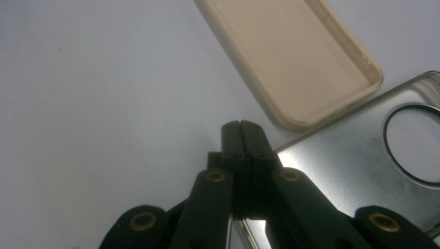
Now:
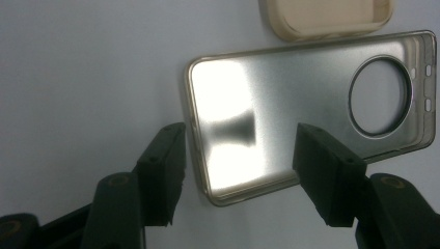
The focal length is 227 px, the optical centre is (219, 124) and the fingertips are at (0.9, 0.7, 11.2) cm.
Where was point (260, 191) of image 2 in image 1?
out of view
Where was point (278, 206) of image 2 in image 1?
out of view
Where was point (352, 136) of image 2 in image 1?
[420, 193]
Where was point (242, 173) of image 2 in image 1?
out of view
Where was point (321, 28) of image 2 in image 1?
[325, 110]
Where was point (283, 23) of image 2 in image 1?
[291, 121]
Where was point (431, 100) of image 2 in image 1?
out of view
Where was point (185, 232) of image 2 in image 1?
out of view
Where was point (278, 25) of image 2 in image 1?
[288, 123]
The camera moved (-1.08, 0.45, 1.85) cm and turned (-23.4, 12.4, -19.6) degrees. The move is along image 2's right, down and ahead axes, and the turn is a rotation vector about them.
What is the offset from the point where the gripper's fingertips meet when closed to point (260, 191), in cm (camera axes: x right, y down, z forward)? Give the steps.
In image 1: out of view, so can't triangulate
Estimated depth ≈ 13.6 cm
Right of the camera = (x − centre x) × depth ÷ focal length = (260 − 219) × 13.6 ÷ 227 = 2.5 cm
Down from the camera = (y − centre y) × depth ÷ focal length = (191 − 124) × 13.6 ÷ 227 = 4.0 cm
Offset = (right, down, depth) − fingertips = (2.5, 4.0, 13.6) − (0.9, 0.7, 11.2) = (1.6, 3.3, 2.4) cm
Between the fingers? no
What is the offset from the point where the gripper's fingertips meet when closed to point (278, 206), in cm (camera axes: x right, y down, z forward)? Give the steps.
In image 1: out of view, so can't triangulate
Estimated depth ≈ 14.5 cm
Right of the camera = (x − centre x) × depth ÷ focal length = (278 − 219) × 14.5 ÷ 227 = 3.8 cm
Down from the camera = (y − centre y) × depth ÷ focal length = (206 − 124) × 14.5 ÷ 227 = 5.2 cm
Offset = (right, down, depth) − fingertips = (3.8, 5.2, 14.5) − (0.9, 0.7, 11.2) = (2.9, 4.5, 3.3) cm
Between the fingers? no
